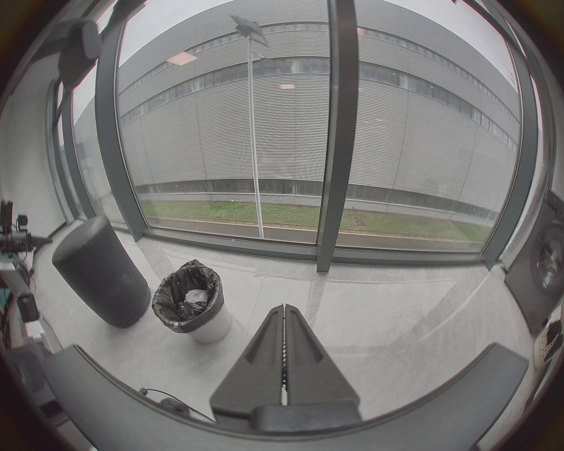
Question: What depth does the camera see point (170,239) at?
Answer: 934 millimeters.

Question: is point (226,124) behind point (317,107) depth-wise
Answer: Yes.

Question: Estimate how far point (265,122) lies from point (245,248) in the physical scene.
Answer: 665 millimeters.

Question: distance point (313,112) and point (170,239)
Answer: 1158 millimeters.

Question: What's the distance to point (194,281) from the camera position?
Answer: 497 millimeters.

